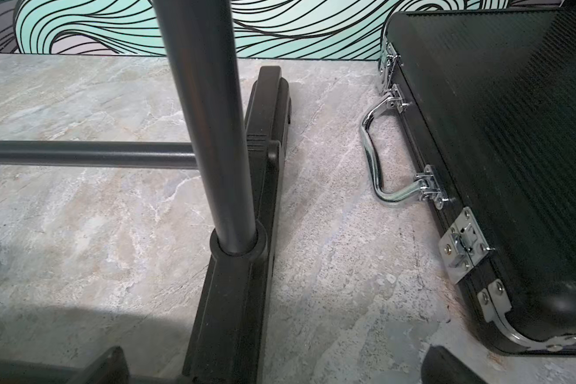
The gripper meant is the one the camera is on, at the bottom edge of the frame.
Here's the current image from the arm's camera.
Specify the displacement of the fingertips to the black case located at (540, 117), resolved along the gripper's left-right, up-down and forward-back axes. A rough figure will do. Use a full sentence.
Go 18 centimetres to the right, 4 centimetres up and 14 centimetres forward.
